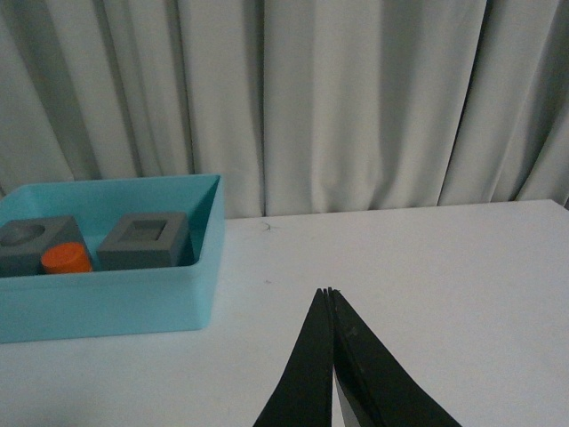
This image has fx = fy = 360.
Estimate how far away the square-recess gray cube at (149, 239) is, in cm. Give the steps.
Actual span ≈ 11.0 cm
Opposite edges: (102, 243), (189, 237)
Apparent span = √((189 - 102)² + (243 - 237)²) = 87 px
Depth = focal length · actual span / apparent span = 360 · 11.0 / 87 = 45.5 cm
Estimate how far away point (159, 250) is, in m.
0.428
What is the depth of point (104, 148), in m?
0.549
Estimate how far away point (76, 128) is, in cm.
55.1
